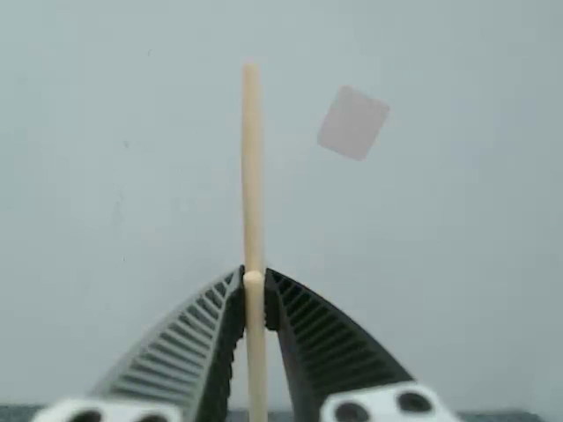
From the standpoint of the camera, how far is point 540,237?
513mm

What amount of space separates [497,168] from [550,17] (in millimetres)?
158

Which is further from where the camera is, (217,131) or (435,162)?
(435,162)

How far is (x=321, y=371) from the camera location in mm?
86

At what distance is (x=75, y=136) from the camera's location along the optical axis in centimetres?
31.8

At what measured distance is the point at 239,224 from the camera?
1.267 feet

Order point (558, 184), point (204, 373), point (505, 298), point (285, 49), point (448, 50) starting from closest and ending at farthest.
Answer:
point (204, 373), point (285, 49), point (448, 50), point (558, 184), point (505, 298)

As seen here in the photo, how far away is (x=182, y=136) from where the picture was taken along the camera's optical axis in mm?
341

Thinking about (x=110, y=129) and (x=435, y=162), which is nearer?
(x=110, y=129)

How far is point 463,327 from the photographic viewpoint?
54.1cm

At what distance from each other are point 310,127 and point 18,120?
0.238m

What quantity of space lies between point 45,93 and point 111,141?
0.056 m

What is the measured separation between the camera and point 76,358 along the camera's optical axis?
0.391m

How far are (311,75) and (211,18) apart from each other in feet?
0.313

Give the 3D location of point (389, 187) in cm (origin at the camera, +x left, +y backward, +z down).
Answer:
(-11.4, -42.0, -2.5)

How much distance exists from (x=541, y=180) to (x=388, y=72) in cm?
25.1

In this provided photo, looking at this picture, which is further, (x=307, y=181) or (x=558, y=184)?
(x=558, y=184)

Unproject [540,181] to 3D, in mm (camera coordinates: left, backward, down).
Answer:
(-308, -476, -35)

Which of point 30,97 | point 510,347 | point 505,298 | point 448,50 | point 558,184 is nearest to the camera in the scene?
point 30,97

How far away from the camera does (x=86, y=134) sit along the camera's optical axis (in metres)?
0.320

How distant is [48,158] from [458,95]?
381mm

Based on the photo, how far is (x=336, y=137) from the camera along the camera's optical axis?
38.2 cm

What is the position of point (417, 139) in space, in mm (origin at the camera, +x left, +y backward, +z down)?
(-139, -408, -73)
